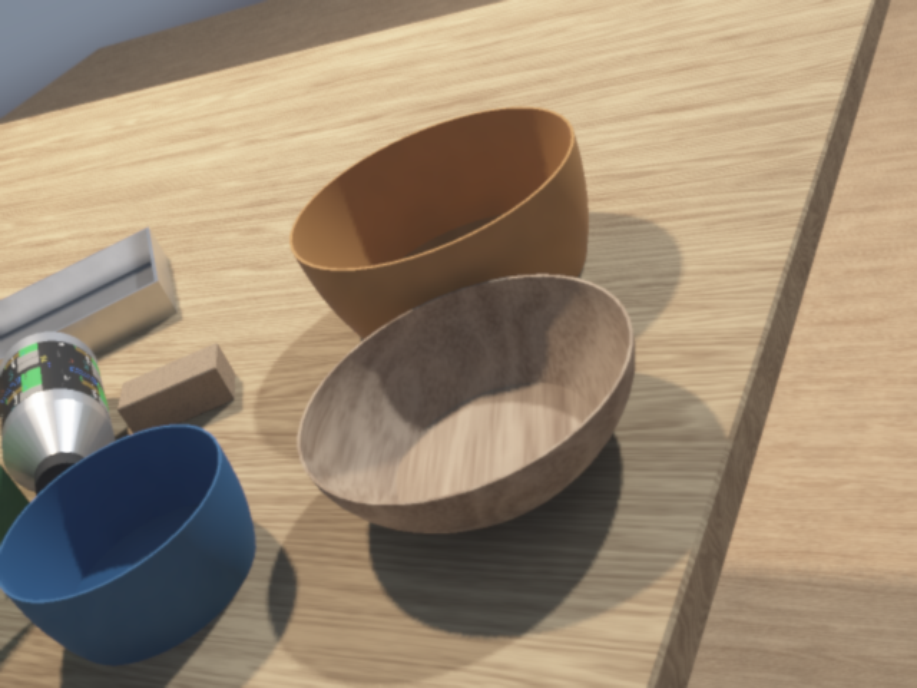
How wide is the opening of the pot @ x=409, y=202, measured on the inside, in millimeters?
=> 173 mm.
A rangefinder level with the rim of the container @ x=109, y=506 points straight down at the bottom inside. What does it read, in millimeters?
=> 47 mm.
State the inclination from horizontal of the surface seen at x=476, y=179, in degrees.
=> 76°.
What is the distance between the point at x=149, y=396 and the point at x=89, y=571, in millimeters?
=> 124 mm.
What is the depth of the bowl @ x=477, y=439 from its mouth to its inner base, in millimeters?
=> 45 mm.
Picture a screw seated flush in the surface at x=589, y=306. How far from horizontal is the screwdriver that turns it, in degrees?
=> 19°.
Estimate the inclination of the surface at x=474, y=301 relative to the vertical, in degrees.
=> 13°.
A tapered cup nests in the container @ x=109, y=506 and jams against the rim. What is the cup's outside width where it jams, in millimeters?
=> 113 mm.
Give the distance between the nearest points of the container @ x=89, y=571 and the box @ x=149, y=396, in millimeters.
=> 88 mm.
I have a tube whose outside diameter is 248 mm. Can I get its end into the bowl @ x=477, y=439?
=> No.
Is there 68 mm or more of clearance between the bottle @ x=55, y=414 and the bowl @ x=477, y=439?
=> Yes.
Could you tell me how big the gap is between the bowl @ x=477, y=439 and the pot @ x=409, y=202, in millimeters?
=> 7 mm.
